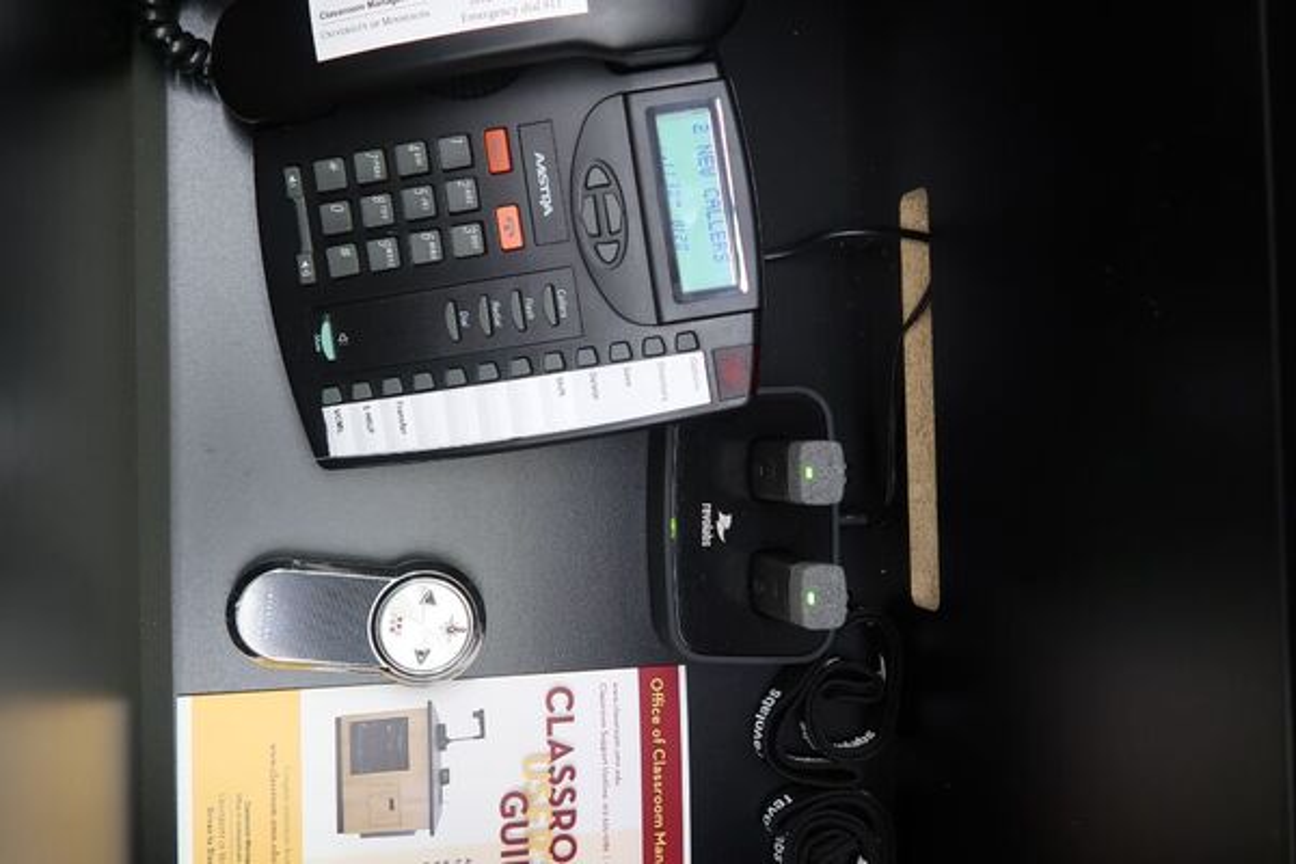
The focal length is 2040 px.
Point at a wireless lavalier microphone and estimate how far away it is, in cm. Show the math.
Pixel: (798, 471)
Edges: (750, 467), (845, 476)
Span in the image = √((845 − 750)² + (476 − 467)²) = 95 px
Physical span ≈ 3.9 cm
Depth = focal length × physical span / span in the image = 2040 × 3.9 / 95 = 83.7 cm
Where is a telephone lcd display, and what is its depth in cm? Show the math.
Pixel: (696, 201)
Edges: (683, 109), (709, 292)
Span in the image = √((709 − 683)² + (292 − 109)²) = 185 px
Physical span ≈ 7.5 cm
Depth = focal length × physical span / span in the image = 2040 × 7.5 / 185 = 82.7 cm
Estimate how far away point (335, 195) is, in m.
0.822
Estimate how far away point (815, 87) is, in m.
0.917
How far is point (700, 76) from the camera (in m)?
0.816
